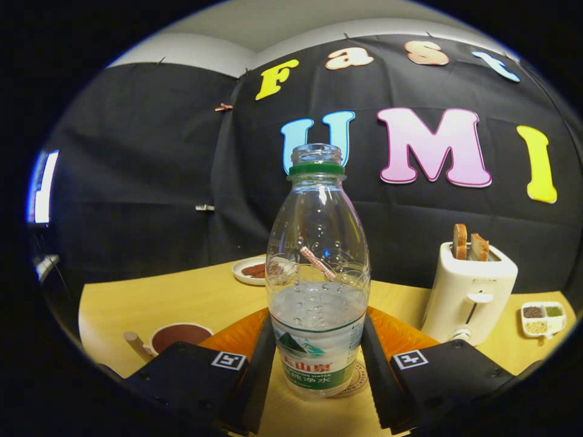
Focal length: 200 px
Operator: Work out how far the white toaster seen at (x=470, y=292) is from the camera's viewpoint. (Unit: inches) No need to be exact. Answer in a sentence.
Robot: The distance from the camera to the white toaster seen at (x=470, y=292) comes out to 6 inches.
Operator: Where along the depth axis is the small white plate seen at (x=252, y=270), counting from the camera? (Unit: inches) No need to be exact. Answer in a sentence.
Robot: The small white plate seen at (x=252, y=270) has a depth from the camera of 24 inches.
Operator: Using depth, how far is the small white plate seen at (x=252, y=270) from the white toaster seen at (x=470, y=292)? (Unit: inches) No need to be exact. Answer in a sentence.
Robot: A straight line from the small white plate seen at (x=252, y=270) to the white toaster seen at (x=470, y=292) would be 23 inches long.
Operator: Estimate how far the spot at (x=422, y=294) lies from the spot at (x=283, y=128) in the physical scene. (Unit: inches) No need to be exact. Answer in a sentence.
Robot: The spot at (x=283, y=128) and the spot at (x=422, y=294) are 34 inches apart.
